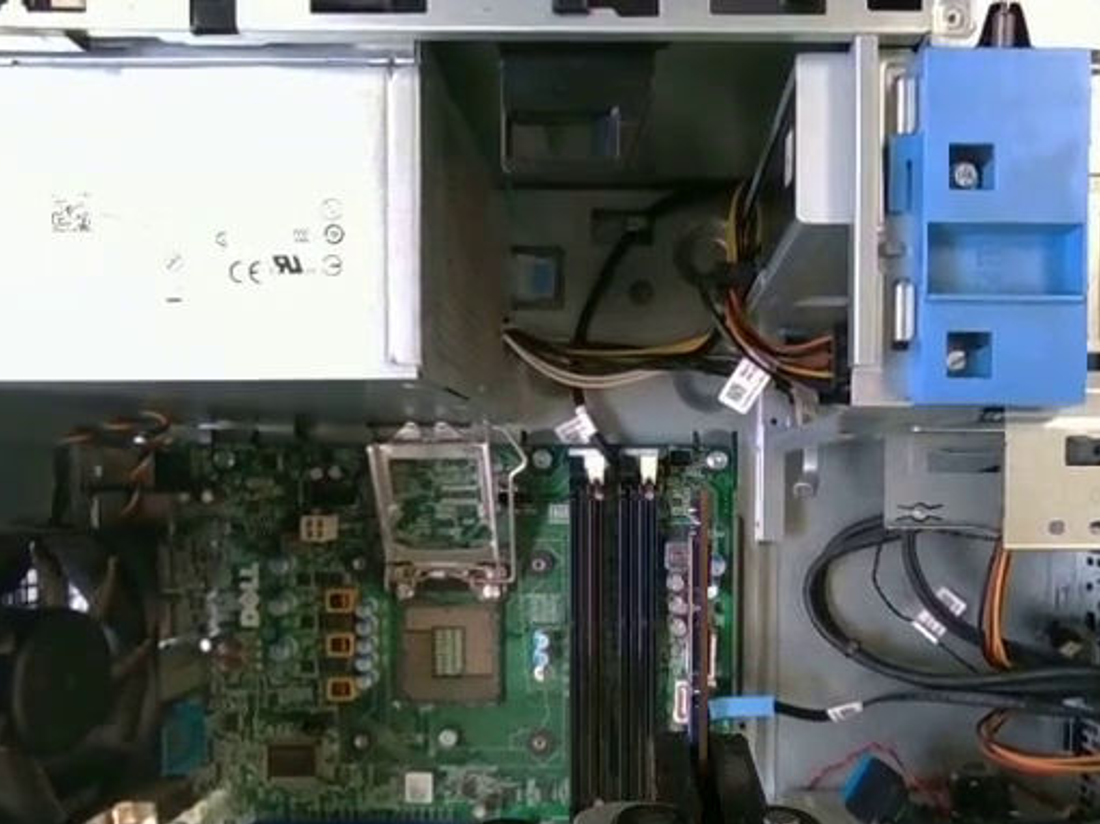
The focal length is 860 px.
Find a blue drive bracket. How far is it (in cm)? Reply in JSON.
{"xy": [991, 171], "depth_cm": 19.6}
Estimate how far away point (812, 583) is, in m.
0.359
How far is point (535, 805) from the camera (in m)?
0.357
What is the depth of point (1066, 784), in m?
0.359
